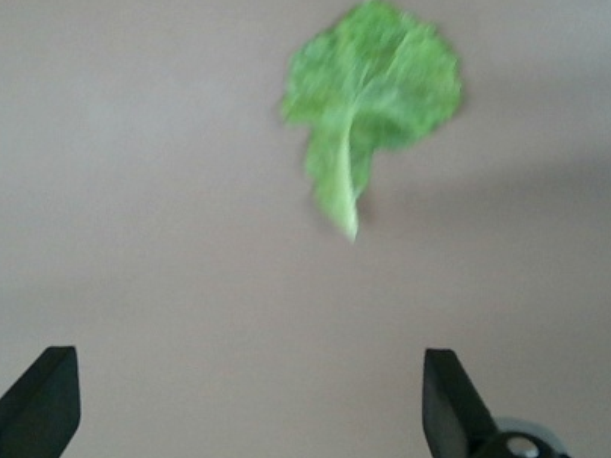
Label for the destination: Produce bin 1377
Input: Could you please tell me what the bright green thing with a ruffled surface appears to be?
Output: A lettuce leaf
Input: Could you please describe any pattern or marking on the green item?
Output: It has pale veins branching out from a lighter central rib.
Input: Is the gripper going to be short of the lettuce near x=374, y=85 even after moving 40 cm in the direction it points? (Y/N)
Output: N
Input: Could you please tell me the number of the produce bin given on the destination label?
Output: The label gives produce bin number 1377.
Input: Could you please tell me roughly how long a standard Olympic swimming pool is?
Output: 50 metres
Input: In gripper terms, how much left/right and up/down until the tool tip points at the lettuce near x=374, y=85, in cm?
Output: The move is 7.4 cm to the right and 9.4 cm up.
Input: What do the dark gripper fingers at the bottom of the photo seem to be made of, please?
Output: Probably black plastic
